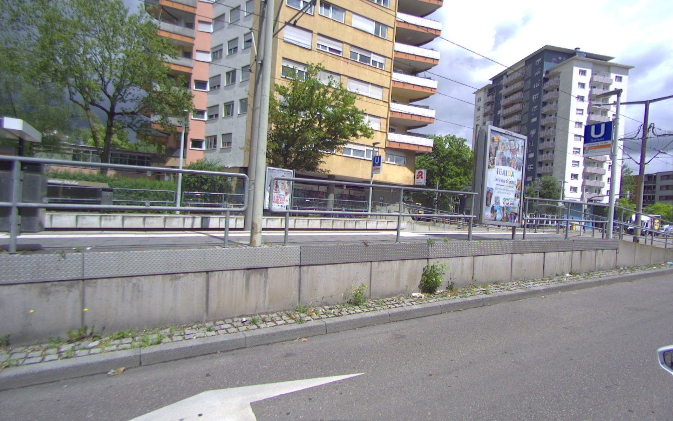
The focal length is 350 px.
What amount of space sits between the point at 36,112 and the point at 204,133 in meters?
12.8

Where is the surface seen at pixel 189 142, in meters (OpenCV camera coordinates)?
(-14.61, -6.55, 33.58)

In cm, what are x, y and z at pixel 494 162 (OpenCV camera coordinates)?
(313, -98, 694)

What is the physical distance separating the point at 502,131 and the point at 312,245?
4838 millimetres

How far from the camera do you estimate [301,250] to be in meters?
4.73

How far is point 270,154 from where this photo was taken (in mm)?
24656

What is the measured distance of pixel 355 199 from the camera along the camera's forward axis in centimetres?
3680

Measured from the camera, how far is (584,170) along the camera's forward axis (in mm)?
77732

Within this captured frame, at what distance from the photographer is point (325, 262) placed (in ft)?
16.2

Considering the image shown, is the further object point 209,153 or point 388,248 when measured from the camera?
point 209,153

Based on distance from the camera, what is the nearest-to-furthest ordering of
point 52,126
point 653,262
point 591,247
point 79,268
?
point 79,268, point 591,247, point 653,262, point 52,126

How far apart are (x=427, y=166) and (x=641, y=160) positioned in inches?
765

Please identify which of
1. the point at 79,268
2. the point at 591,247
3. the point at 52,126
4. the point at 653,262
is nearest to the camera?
the point at 79,268

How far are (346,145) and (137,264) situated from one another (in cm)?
2826

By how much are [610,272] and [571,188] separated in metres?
81.9

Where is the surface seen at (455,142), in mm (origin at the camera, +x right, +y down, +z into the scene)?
(14333, -8274, 42468)

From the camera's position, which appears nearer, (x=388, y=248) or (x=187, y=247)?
(x=187, y=247)

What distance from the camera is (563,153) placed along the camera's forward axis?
7611 centimetres

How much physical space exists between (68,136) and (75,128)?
1340 millimetres

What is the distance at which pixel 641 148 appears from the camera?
24.0 metres

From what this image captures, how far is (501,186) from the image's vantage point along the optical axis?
7.10m

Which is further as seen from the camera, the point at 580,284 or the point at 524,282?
the point at 580,284

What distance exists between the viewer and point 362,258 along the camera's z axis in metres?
5.23
